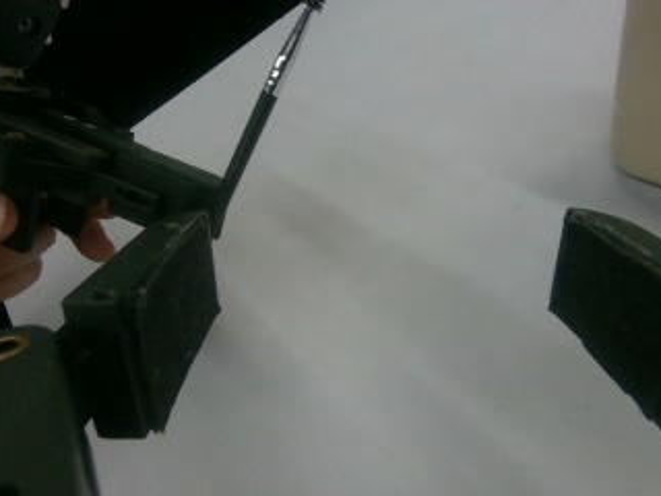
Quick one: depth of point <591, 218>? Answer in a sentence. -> The depth is 77mm.
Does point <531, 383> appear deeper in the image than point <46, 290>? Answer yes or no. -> No.
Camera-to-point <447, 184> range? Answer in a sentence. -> The camera is 261mm from point <447, 184>.
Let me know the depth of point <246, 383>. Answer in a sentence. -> That's 228mm.
